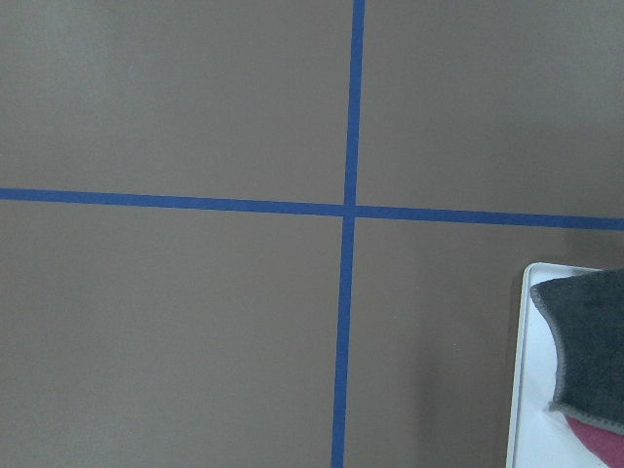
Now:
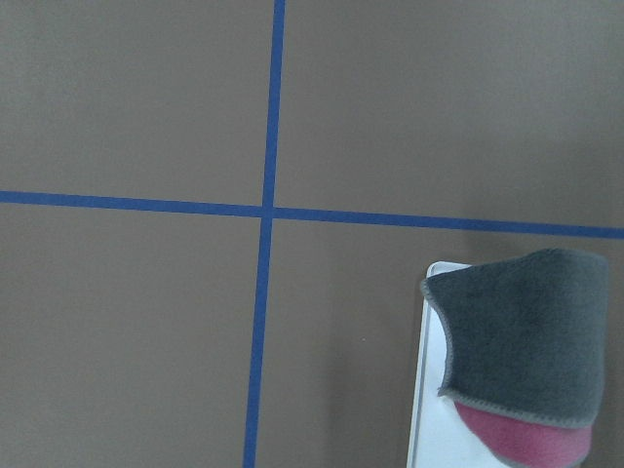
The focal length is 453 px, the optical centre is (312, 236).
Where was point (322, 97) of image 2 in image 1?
[405, 87]
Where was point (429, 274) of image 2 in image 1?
[527, 276]
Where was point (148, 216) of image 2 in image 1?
[229, 216]
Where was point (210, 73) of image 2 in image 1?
[288, 67]
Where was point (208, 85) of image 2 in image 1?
[286, 79]
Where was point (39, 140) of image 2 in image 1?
[121, 141]
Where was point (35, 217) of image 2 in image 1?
[119, 219]
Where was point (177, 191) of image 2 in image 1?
[258, 190]
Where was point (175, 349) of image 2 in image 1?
[258, 352]
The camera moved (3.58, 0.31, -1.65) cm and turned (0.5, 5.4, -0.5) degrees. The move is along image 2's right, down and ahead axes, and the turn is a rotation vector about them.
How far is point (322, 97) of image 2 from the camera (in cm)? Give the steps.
Match in image 1: (405, 87)
Lens distortion: small
Without the rotation = (405, 87) rotated by (-0.5, -5.4, 0.5) degrees = (362, 94)
Disparity in x = 362 - 322 = 40 px
Pixels from centre = 362 - 312 = 50 px
Depth = (focal length * move right - pixels from centre * move ahead) / disparity = (453 * 3.58 - 50 * (-1.65)) / 40 = (1621.74 - (-82.5)) / 40 = 1704.24 / 40 = 42.6 cm
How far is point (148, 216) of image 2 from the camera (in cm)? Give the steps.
Match in image 1: (229, 216)
Lens distortion: small
Without the rotation = (229, 216) rotated by (-0.5, -5.4, 0.5) degrees = (184, 219)
Disparity in x = 184 - 148 = 36 px
Pixels from centre = 184 - 312 = -128 px
Depth = (focal length * move right - pixels from centre * move ahead) / disparity = (453 * 3.58 - (-128) * (-1.65)) / 36 = (1621.74 - 211.2) / 36 = 1410.54 / 36 = 39.2 cm
